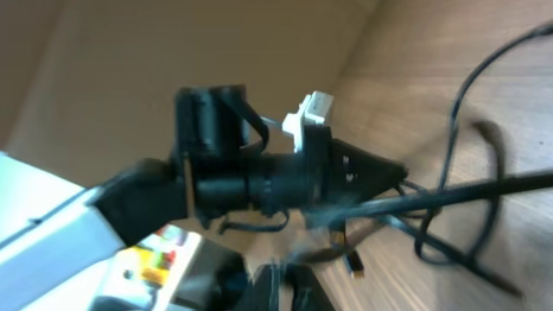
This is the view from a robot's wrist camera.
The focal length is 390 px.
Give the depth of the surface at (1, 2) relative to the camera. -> 77.6 cm
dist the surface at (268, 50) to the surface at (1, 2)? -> 54.9 cm
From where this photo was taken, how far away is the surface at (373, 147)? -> 64.1 cm
